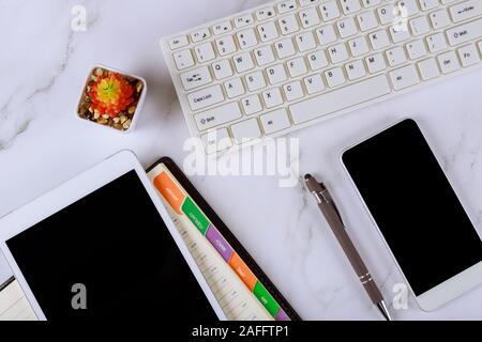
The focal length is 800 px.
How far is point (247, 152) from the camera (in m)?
0.704
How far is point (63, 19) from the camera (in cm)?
71.2
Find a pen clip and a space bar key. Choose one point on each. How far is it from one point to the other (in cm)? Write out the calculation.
Pen clip: at (330, 201), depth ≈ 69.6 cm
Space bar key: at (340, 99), depth ≈ 69.0 cm
Gap across the image ≈ 8.8 cm
Depth gap = 69.6 − 69.0 = 0.6 cm
Distance = √(gap across the image² + depth gap²) = √(8.8² + 0.6²) = 8.8 cm
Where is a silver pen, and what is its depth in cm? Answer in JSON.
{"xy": [346, 242], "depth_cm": 69.2}
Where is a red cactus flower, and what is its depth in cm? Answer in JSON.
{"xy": [110, 94], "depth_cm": 64.4}
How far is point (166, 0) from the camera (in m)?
0.710
